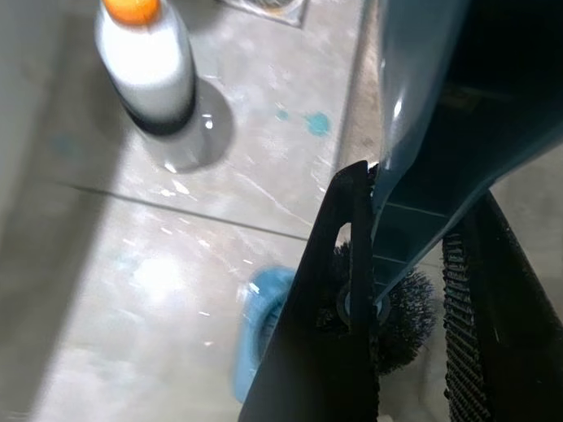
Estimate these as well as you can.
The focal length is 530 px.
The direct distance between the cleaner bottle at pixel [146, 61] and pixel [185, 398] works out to 344 mm.
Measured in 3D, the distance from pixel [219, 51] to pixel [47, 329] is 332 mm.
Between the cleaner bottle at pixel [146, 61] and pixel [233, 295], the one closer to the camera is the cleaner bottle at pixel [146, 61].
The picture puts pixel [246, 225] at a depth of 566 mm.
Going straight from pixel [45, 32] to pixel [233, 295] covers 319 mm.
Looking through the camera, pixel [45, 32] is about 545 mm away.
